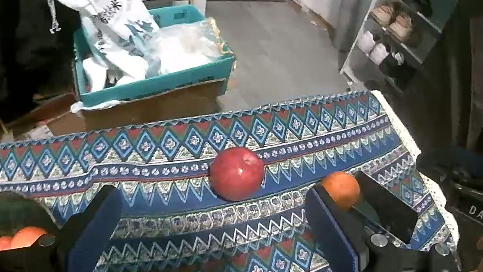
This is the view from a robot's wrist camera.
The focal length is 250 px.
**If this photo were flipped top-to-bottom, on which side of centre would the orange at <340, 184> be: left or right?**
right

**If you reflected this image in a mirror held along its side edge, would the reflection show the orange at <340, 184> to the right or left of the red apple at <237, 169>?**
left

